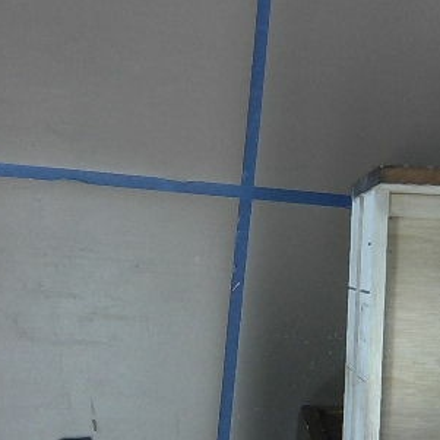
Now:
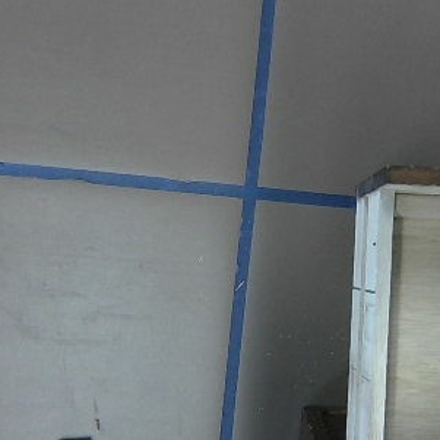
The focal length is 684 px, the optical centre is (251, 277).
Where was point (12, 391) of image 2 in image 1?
[8, 392]
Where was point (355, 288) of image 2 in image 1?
[351, 288]
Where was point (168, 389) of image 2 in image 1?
[165, 390]
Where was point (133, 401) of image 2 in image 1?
[130, 402]
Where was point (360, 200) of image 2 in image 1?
[355, 200]
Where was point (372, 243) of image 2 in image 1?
[367, 243]
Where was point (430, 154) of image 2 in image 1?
[427, 152]
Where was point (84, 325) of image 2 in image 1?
[80, 326]
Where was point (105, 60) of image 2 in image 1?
[100, 60]
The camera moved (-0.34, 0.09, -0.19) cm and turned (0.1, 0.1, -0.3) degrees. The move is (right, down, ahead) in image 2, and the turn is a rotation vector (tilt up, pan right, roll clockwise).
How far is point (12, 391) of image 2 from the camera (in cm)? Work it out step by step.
Match in image 1: (8, 392)
Lens distortion: small
With the camera's turn undone = (8, 392) rotated by (-0.1, -0.1, 0.3) degrees = (6, 392)
Parallax in x = 6 − 12 = -6 px, too small to triangulate
Depth by eye ≈ 53.4 cm
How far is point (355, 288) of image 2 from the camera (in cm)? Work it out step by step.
Match in image 1: (351, 288)
Lens distortion: small
With the camera's turn undone = (351, 288) rotated by (-0.1, -0.1, 0.3) degrees = (350, 290)
Parallax in x = 350 − 355 = -5 px, too small to triangulate
Depth by eye ≈ 43.0 cm
